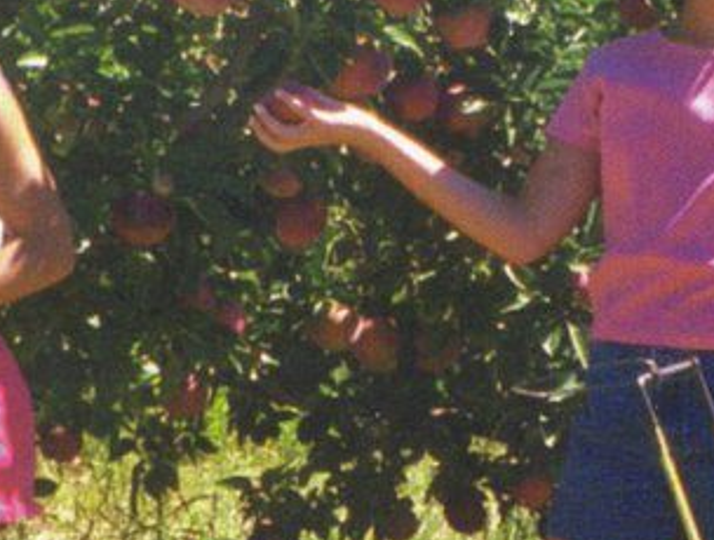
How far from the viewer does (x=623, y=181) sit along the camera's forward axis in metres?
2.49

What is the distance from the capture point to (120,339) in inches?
116

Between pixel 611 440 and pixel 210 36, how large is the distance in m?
0.89

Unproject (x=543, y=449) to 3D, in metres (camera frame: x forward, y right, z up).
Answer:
(3.46, 0.28, -0.27)

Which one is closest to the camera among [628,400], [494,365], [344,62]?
[628,400]

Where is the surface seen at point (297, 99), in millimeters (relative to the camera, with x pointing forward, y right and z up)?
(2460, -65, 184)

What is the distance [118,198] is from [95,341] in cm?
20

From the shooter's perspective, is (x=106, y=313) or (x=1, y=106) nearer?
(x=1, y=106)

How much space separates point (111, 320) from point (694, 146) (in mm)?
878

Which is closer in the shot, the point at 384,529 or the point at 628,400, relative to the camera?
the point at 628,400

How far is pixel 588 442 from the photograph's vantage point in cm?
246

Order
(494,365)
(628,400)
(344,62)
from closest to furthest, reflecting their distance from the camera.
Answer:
(628,400)
(344,62)
(494,365)

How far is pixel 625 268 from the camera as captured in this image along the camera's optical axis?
2.46 meters

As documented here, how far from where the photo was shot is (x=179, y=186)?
2.88 metres

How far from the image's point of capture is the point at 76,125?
2884 millimetres

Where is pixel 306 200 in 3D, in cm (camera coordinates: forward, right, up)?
(303, -7, 9)

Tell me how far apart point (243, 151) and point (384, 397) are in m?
0.76

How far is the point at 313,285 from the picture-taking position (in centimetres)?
350

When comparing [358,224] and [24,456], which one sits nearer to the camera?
[24,456]

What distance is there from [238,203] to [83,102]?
9.9 inches

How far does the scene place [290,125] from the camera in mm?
2438

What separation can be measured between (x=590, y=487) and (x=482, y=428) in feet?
3.62

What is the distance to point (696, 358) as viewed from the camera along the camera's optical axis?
236 cm
